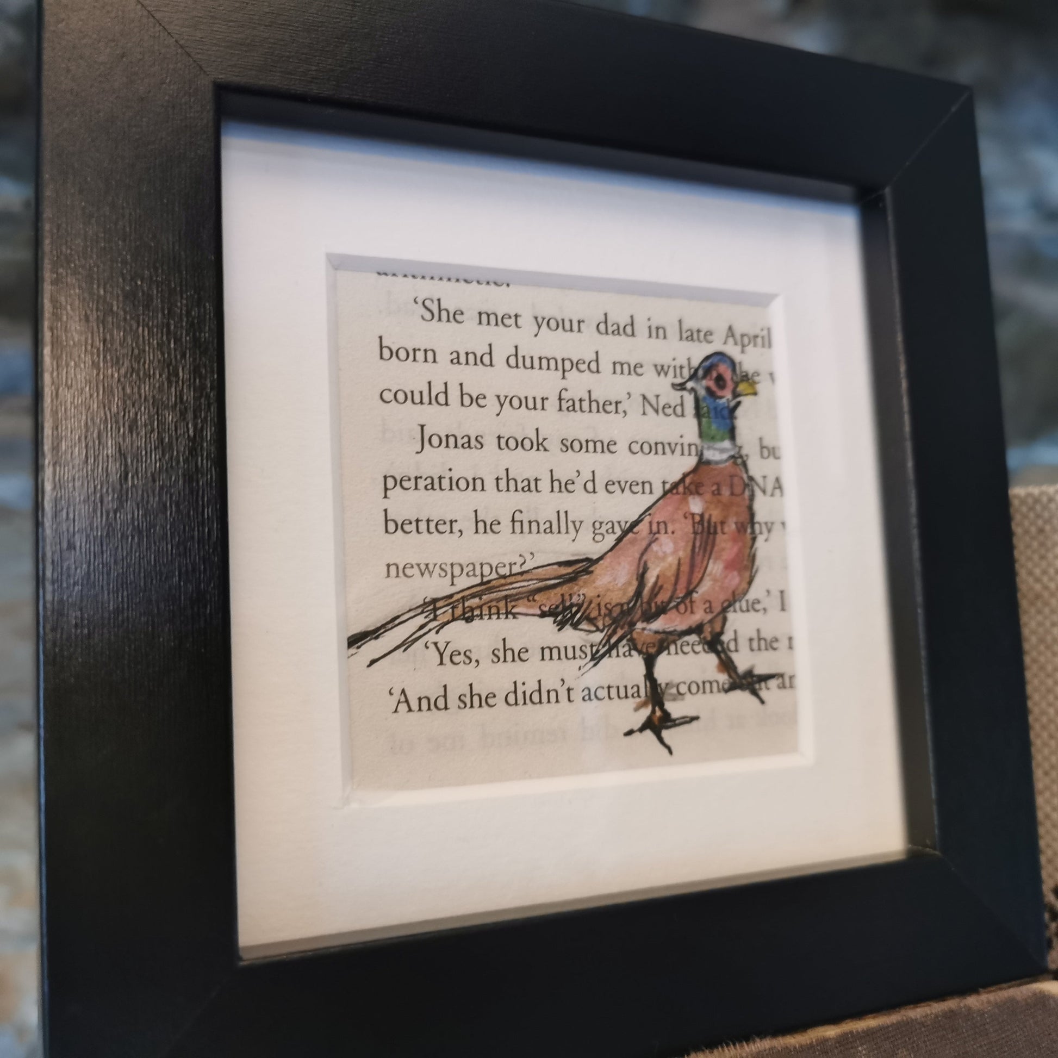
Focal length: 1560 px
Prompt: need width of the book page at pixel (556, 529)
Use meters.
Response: About 0.056 meters, judging by the image.

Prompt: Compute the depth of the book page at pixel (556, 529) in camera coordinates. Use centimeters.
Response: Roughly 17.3 centimeters from the viewpoint.

